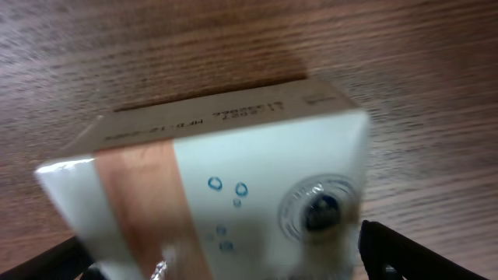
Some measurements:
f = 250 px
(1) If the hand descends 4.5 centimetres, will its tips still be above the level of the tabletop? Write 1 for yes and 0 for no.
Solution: 0
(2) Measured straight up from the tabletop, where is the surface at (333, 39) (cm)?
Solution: 0.0
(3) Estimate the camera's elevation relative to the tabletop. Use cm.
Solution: 9.2
